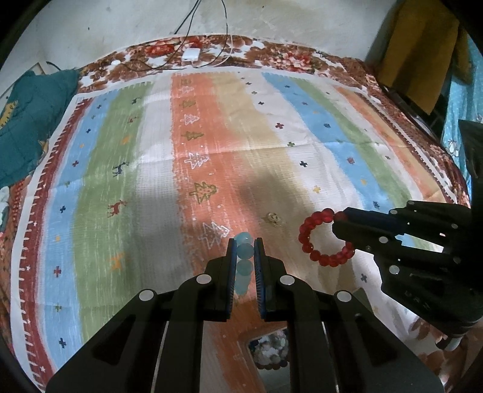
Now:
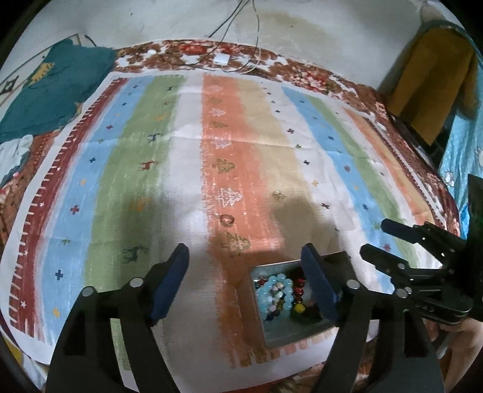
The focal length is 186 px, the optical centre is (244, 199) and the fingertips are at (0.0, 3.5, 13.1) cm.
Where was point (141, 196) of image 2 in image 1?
[115, 251]
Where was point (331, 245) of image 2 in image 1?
[343, 268]
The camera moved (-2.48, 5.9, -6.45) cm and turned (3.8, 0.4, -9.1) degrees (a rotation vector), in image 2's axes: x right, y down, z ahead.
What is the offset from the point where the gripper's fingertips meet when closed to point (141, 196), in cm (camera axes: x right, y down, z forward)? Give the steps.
Same point in image 1: (115, 251)
Lens distortion: too large to triangulate
Depth by eye ≈ 26.3 cm
Right of the camera ≈ -16.5 cm
Down from the camera ≈ -0.5 cm
From the fingertips = (right, down, depth) − fingertips = (-16.5, -0.5, 26.3) − (0.0, 3.5, 13.1) = (-16.5, -4.0, 13.2) cm
If I closed now, would that point be between the fingertips? no
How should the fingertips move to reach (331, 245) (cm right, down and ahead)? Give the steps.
Same point in image 1: (343, 268)
Lens distortion: too large to triangulate
Depth by eye ≈ 29.2 cm
Right of the camera ≈ 15.1 cm
Down from the camera ≈ 7.9 cm
From the fingertips = (right, down, depth) − fingertips = (15.1, 7.9, 29.2) − (0.0, 3.5, 13.1) = (15.1, 4.4, 16.1) cm
If I closed now, would that point be between the fingertips? no
